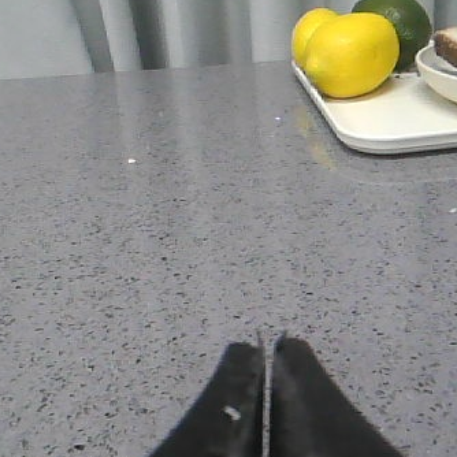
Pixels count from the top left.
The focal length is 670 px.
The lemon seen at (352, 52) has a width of 8 centimetres.
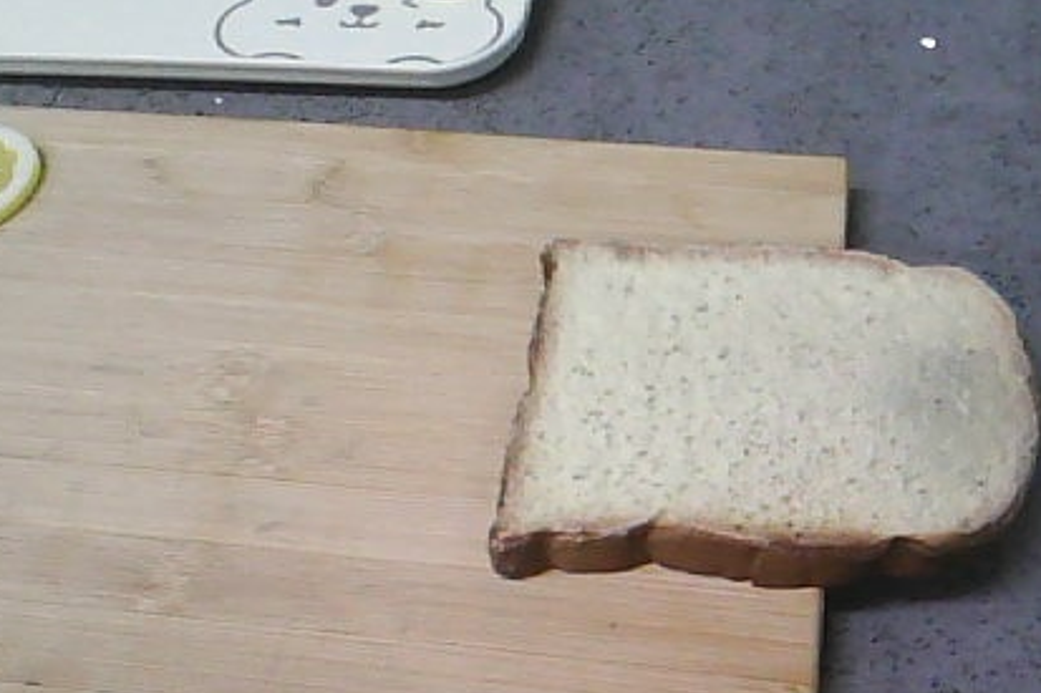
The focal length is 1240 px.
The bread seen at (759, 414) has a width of 14 centimetres.
